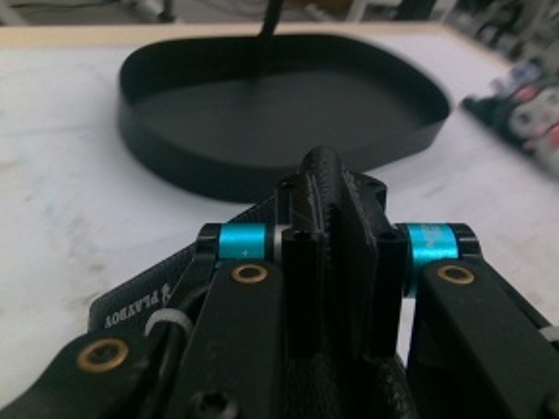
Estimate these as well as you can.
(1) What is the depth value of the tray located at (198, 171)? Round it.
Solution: 9in.
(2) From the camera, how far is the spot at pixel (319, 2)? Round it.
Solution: 103in.
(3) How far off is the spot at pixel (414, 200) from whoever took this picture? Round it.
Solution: 12in.
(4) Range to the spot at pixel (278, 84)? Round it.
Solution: 15in.
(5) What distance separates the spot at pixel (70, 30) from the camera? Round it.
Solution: 14in.
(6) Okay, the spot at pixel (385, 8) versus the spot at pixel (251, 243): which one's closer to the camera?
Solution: The spot at pixel (251, 243).
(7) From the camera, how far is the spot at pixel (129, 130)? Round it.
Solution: 10in.
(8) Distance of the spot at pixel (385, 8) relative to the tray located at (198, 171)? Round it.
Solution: 99in.
